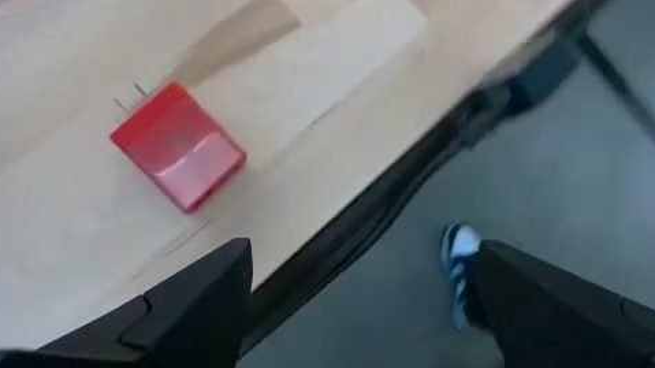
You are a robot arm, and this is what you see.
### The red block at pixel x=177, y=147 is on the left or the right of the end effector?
left

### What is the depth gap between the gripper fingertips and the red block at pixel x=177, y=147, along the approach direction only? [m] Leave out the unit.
0.121

